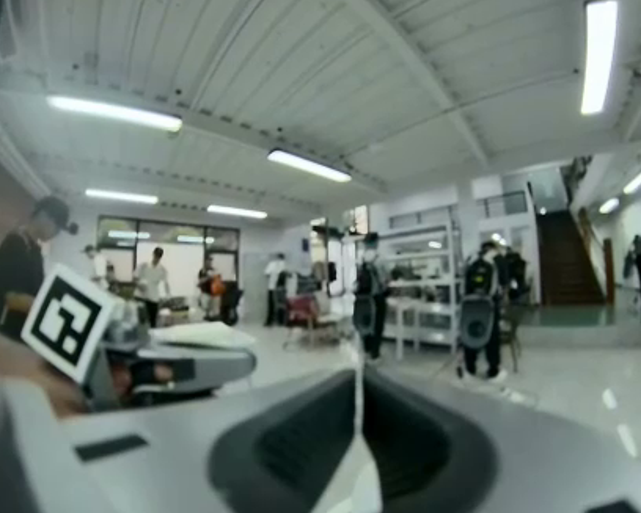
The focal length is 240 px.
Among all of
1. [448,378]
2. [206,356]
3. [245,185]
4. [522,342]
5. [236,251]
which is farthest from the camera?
[236,251]

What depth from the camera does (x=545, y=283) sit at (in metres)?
3.412

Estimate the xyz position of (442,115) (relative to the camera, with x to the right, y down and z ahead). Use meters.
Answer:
(1.142, -1.397, 1.872)

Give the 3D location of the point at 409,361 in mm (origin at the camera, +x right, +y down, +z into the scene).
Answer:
(1112, 1376, 2724)

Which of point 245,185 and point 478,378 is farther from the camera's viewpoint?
point 245,185

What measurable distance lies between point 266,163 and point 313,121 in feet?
4.176

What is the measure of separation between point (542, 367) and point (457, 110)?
9.429ft

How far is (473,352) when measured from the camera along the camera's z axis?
199.9cm

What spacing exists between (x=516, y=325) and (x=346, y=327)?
9.671 feet

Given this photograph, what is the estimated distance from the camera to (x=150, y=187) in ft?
12.544

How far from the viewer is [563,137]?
6.394 ft

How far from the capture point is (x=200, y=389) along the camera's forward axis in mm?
181

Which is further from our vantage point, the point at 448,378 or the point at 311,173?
the point at 311,173

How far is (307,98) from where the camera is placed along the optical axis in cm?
208.9

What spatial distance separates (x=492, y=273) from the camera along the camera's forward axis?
1799mm

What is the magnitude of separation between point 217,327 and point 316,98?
224.4 centimetres

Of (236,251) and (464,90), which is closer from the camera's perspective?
(464,90)

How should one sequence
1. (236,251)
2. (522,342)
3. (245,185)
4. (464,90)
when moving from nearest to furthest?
1. (464,90)
2. (522,342)
3. (245,185)
4. (236,251)

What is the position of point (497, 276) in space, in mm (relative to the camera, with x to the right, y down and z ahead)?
(1623, 197, 1787)

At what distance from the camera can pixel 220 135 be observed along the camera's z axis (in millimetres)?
2384

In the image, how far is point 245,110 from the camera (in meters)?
2.267

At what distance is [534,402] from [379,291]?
195.7cm

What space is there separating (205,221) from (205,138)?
8.715ft
